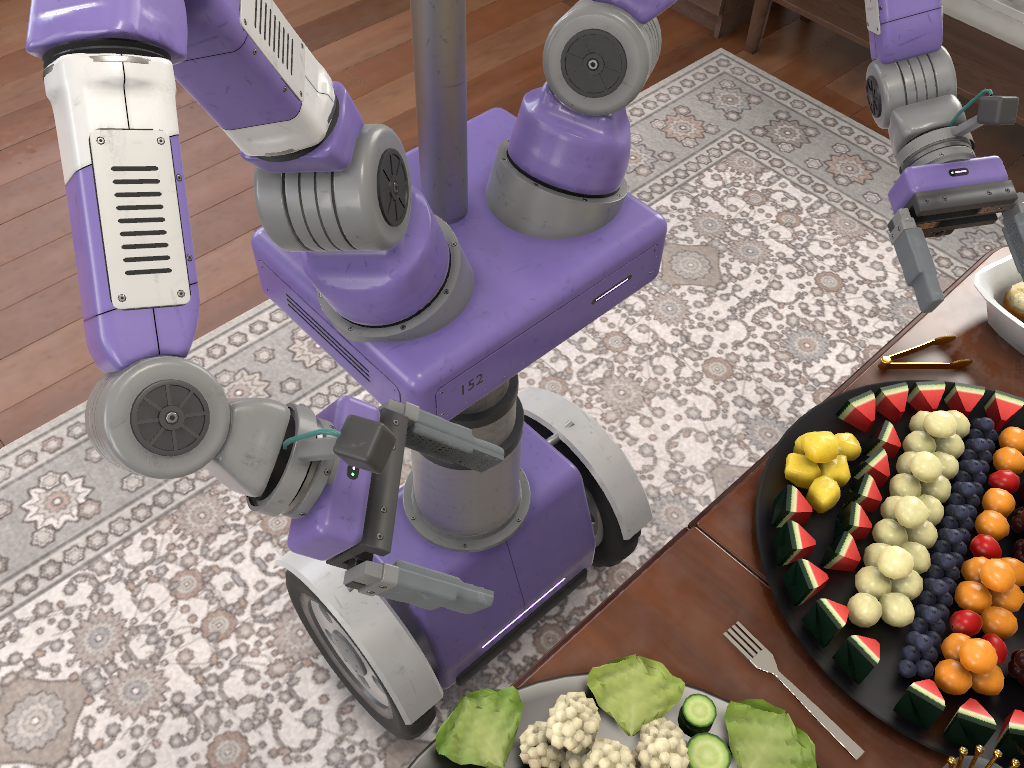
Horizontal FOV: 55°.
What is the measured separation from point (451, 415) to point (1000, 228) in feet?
6.67

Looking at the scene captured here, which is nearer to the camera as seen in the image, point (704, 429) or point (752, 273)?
point (704, 429)

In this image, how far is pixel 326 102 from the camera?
0.77 meters

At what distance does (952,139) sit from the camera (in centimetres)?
91.6

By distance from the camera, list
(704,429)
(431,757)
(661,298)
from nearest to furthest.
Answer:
(431,757) < (704,429) < (661,298)

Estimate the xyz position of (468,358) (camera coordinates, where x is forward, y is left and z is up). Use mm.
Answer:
(983, 44, 26)

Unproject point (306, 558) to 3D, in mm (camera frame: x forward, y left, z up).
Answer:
(1489, 312, -265)

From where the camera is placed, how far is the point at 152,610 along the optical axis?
5.843 feet

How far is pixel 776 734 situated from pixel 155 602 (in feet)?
4.19

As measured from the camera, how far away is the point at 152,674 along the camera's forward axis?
1705mm

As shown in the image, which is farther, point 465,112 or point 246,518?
point 246,518

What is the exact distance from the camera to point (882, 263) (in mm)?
2420

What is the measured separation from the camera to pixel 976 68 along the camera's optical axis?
2.63m

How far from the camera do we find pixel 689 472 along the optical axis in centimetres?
200.6

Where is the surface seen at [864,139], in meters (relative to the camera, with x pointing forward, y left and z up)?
(2.741, -0.984, 0.682)

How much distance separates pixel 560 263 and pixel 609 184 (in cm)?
10.5

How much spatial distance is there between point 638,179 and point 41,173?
1564 millimetres

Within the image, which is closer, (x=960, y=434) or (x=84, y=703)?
(x=960, y=434)

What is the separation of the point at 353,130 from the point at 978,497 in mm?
754

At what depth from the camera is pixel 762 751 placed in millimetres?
876

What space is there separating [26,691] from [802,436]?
138.3cm

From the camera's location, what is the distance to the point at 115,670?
1.71 meters

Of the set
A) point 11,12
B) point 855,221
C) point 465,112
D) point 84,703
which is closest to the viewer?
point 465,112
